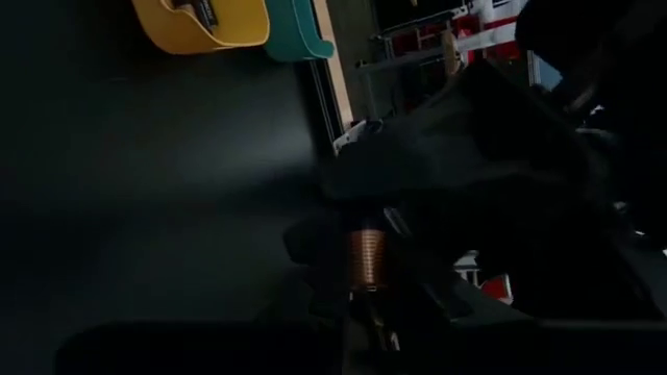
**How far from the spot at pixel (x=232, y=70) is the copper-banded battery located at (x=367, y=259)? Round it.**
The distance is about 0.32m.

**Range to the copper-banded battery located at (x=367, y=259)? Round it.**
Estimated at 0.09m.

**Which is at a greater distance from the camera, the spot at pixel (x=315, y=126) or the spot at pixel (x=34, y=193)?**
The spot at pixel (x=315, y=126), by depth.

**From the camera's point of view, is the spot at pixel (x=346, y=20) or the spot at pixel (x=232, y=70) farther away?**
The spot at pixel (x=346, y=20) is deeper.

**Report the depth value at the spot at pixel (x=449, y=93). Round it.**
It's roughly 0.13m from the lens.

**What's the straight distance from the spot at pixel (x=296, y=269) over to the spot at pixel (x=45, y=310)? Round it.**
About 0.27m, straight-line.

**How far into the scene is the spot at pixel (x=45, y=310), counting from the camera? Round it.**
0.18m, roughly.

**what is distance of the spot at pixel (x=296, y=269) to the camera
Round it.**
0.42m from the camera.

